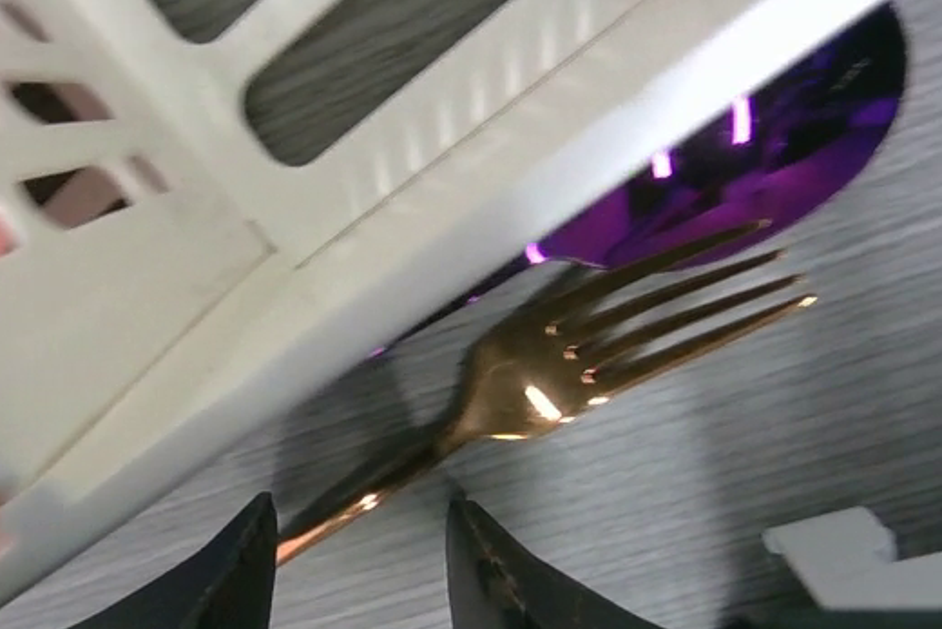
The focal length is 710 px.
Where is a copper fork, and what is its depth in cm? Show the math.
Position in the image: (560, 358)
Opposite edges: (495, 327), (547, 433)
Apparent span = sqrt((547 - 495)^2 + (433 - 327)^2) = 118 px
Real span ≈ 2.3 cm
Distance = focal length * real span / apparent span = 710 * 2.3 / 118 = 13.8 cm
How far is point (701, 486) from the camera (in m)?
0.145
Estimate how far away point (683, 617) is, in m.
0.159
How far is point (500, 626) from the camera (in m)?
0.089
